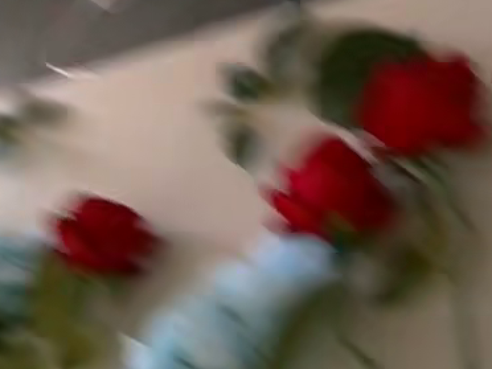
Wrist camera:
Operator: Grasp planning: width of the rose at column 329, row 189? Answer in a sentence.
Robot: I'd say 65 mm.
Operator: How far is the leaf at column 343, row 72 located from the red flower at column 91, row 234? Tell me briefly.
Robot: Best guess: 233 mm.
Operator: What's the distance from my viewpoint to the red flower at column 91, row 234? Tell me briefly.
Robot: Maybe 402 mm.
